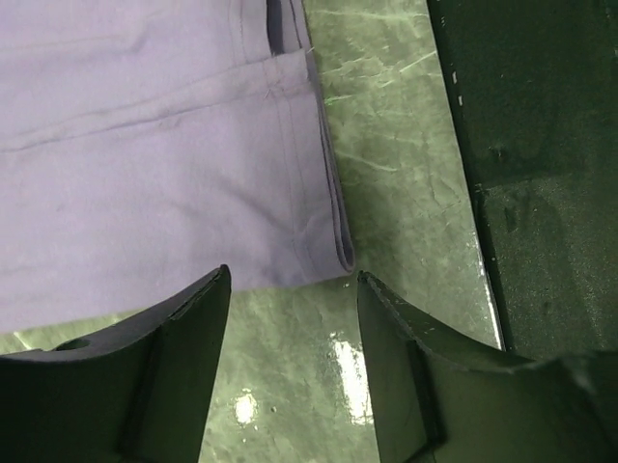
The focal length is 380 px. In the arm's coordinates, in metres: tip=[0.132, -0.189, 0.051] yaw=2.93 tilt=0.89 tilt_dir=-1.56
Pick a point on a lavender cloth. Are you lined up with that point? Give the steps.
Lavender cloth: at (166, 154)
Going straight down, the gripper lands at: (317, 268)
Offset right in the picture ≈ -0.089 m
Offset up in the picture ≈ 0.060 m
Picture right, in the arm's axes = (cos(yaw), sin(yaw)) = (cos(2.93), sin(2.93)) = (-0.978, 0.210)
Picture up, in the arm's axes = (-sin(yaw), cos(yaw)) = (-0.210, -0.978)
Move = offset right × picture right + offset up × picture up = -0.089 × (-0.978, 0.210) + 0.060 × (-0.210, -0.978) = (0.074, -0.077) m
New position = tip + move = (0.132, -0.189) + (0.074, -0.077) = (0.206, -0.266) m
Length of the move = √(0.074² + (-0.077)²) = 0.107 m
Lined up (within 0.02 m)? 0.107 ≥ 0.02, so no
